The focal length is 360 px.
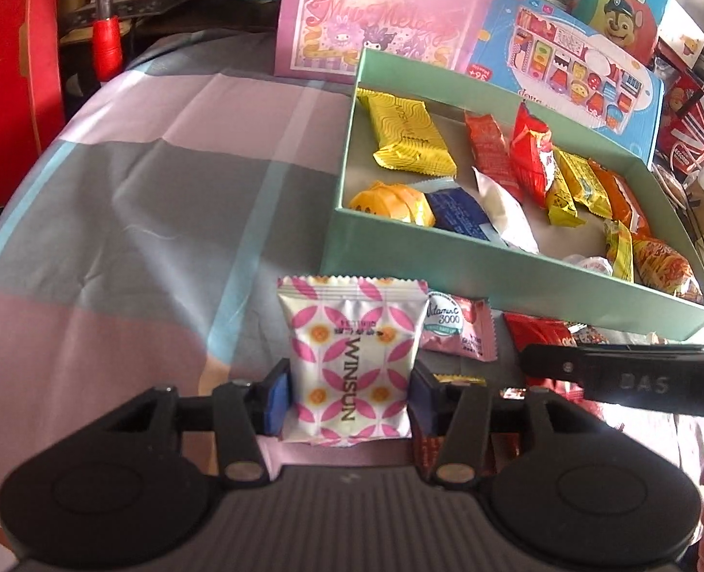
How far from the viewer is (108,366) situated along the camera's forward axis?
0.16m

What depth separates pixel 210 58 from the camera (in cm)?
34.9

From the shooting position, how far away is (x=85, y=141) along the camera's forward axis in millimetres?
246

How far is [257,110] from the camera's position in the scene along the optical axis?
0.984 ft

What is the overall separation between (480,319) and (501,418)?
129mm

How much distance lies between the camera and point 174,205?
0.22 meters

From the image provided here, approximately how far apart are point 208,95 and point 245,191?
0.15 metres

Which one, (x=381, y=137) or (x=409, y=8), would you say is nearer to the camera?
(x=381, y=137)

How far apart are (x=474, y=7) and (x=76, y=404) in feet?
1.58

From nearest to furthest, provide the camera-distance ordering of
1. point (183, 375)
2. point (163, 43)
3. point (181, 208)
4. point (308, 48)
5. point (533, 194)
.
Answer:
1. point (183, 375)
2. point (181, 208)
3. point (533, 194)
4. point (308, 48)
5. point (163, 43)

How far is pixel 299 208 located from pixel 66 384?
0.19m

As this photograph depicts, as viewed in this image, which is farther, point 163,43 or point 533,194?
point 163,43

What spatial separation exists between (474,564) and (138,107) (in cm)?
39.9

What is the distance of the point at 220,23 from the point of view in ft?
1.32

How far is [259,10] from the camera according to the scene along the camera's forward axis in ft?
1.37

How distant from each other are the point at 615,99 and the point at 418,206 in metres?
0.45

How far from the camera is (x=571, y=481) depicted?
0.167ft

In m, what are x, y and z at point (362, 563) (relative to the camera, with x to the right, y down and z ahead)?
(0.002, 0.040, 0.040)

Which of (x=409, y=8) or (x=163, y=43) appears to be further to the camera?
(x=163, y=43)

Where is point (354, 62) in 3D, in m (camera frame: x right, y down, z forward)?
(0.003, -0.247, 0.344)

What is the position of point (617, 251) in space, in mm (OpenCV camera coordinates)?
(228, -29, 247)

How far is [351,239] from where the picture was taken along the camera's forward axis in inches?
7.19

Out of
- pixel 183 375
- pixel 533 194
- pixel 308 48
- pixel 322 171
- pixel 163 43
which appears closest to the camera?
pixel 183 375
